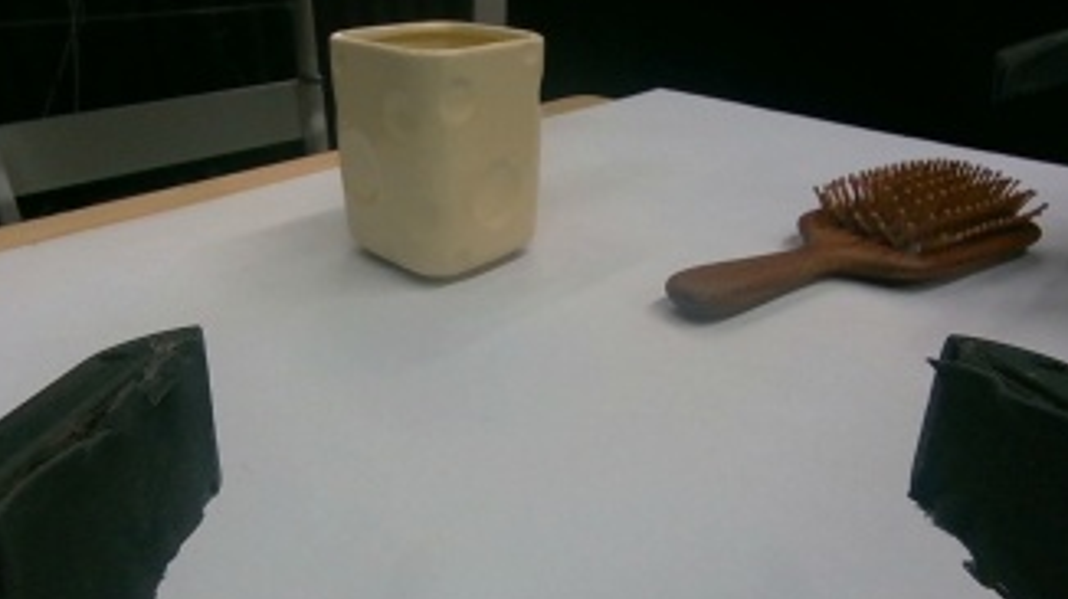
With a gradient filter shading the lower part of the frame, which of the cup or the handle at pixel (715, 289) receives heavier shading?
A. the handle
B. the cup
A
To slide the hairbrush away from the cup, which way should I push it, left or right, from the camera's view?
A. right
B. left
A
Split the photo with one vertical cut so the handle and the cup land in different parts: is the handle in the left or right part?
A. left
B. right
B
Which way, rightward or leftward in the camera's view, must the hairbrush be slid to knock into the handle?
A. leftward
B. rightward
A
